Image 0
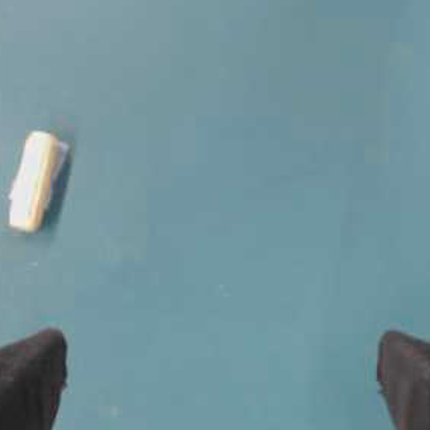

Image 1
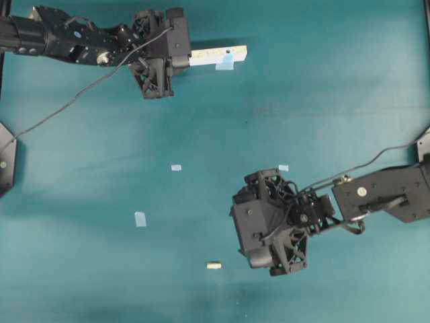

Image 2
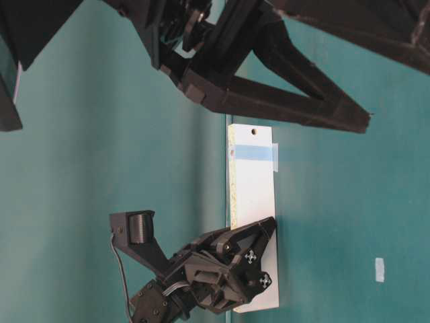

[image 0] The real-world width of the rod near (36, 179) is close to 1.3 centimetres.
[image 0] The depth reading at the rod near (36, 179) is 23.6 centimetres.
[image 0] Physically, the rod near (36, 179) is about 2.5 centimetres in length.
